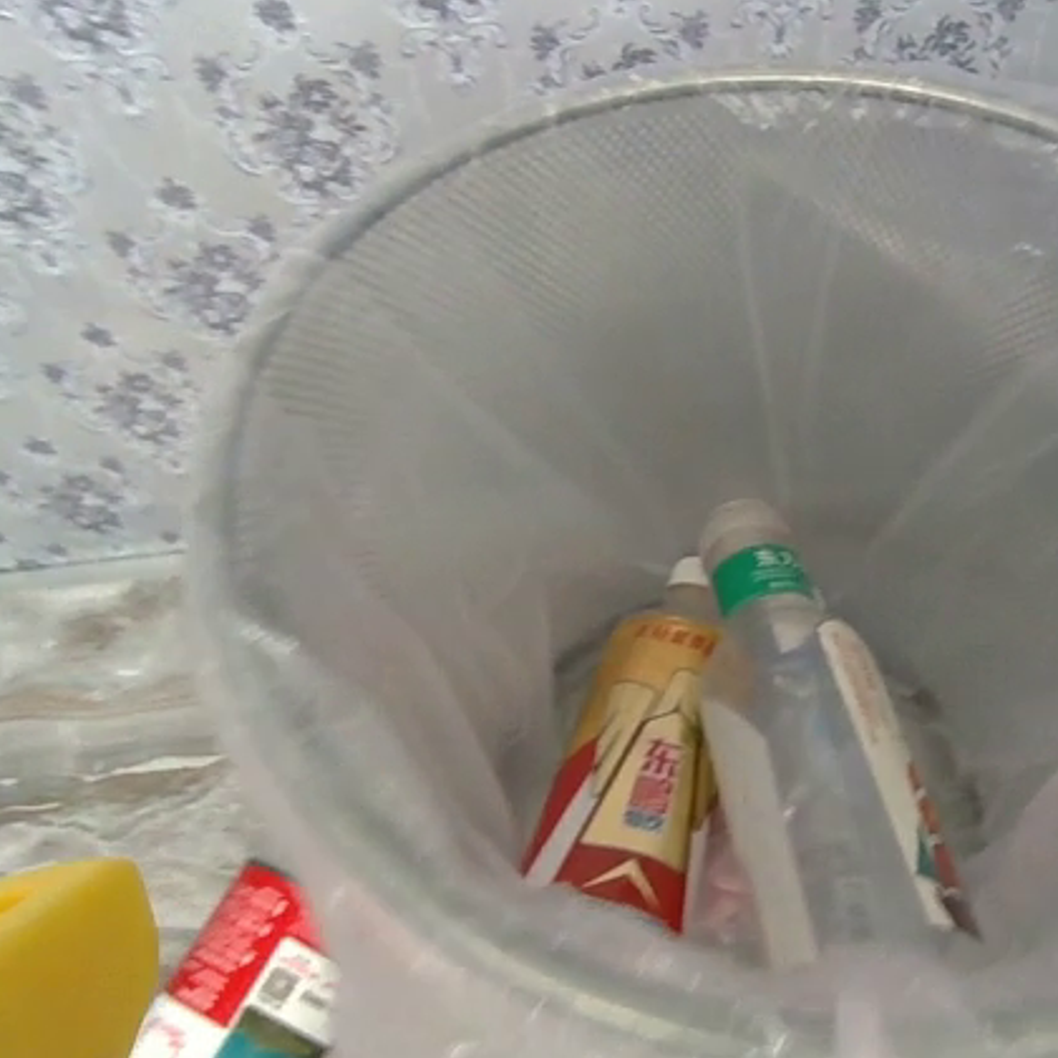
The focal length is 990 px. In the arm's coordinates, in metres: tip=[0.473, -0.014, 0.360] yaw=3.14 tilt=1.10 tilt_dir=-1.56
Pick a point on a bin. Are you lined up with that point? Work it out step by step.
Bin: at (421, 399)
Spot straight below the gripper: (649, 1030)
Offset right in the picture ≈ -0.060 m
Offset up in the picture ≈ 0.173 m
Picture right, in the arm's axes = (cos(yaw), sin(yaw)) = (cos(3.14), sin(3.14)) = (-1.000, 0.002)
Picture up, in the arm's axes = (-sin(yaw), cos(yaw)) = (-0.002, -1.000)
Move = offset right * picture right + offset up * picture up = -0.060 * (-1.000, 0.002) + 0.173 * (-0.002, -1.000) = (0.060, -0.173) m
New position = tip + move = (0.473, -0.014) + (0.060, -0.173) = (0.533, -0.187) m
Length of the move = sqrt(0.060^2 + (-0.173)^2) = 0.183 m
Lined up (within 0.02 m)? 0.183 >= 0.02, so no
